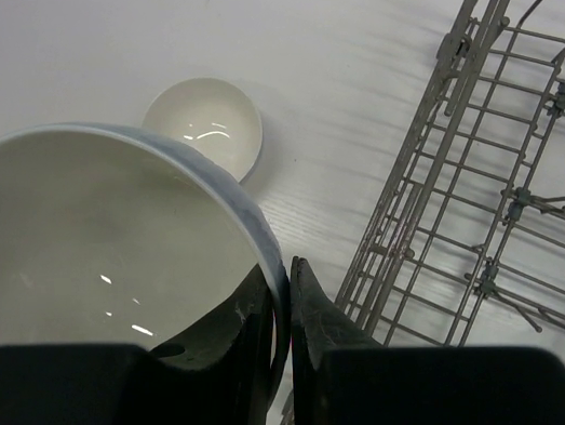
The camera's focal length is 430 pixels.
further back: the spot at (376, 75) or the spot at (529, 291): the spot at (376, 75)
depth at the spot at (193, 146): 17.4 in
viewer distance to the spot at (452, 161): 15.8 in
